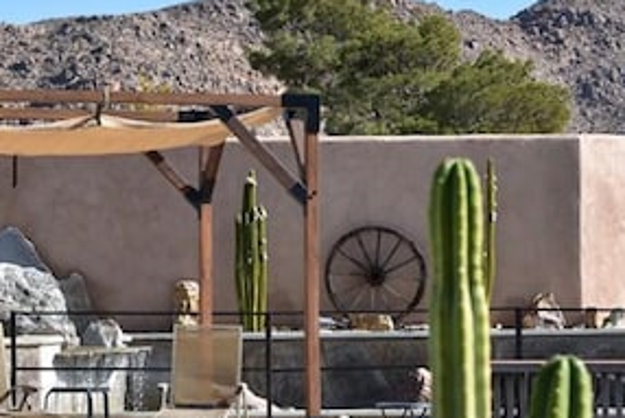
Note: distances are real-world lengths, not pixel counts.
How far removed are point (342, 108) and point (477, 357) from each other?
42168 millimetres

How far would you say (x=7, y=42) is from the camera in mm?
62045

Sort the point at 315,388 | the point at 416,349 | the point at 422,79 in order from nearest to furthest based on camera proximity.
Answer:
1. the point at 315,388
2. the point at 416,349
3. the point at 422,79

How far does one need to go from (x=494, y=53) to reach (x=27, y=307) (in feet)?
113

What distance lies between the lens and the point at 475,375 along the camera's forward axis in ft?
12.2

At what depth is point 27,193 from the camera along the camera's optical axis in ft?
62.1

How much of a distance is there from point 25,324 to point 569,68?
53.1 m

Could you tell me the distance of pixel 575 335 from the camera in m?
14.8

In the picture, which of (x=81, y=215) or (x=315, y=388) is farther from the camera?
(x=81, y=215)

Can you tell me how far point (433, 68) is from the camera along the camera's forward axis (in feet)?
157

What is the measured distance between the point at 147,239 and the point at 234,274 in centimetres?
93

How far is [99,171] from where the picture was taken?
18.9m

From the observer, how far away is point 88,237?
18905 millimetres

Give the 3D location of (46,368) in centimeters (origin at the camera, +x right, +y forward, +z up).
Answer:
(-167, 1324, -100)

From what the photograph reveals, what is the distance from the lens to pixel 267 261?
18.1 meters

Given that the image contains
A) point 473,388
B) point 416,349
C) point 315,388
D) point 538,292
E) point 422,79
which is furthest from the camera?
point 422,79

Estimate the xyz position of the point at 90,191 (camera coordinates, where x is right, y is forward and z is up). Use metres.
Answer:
(-1.99, 18.90, 0.16)

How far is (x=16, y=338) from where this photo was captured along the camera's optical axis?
13944 mm

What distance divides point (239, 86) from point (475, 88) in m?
15.8

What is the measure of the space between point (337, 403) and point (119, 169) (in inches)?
174

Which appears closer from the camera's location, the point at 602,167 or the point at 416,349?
the point at 416,349

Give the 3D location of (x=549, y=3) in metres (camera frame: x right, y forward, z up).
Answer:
(8.40, 73.26, 7.29)

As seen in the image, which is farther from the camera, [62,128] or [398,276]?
[398,276]
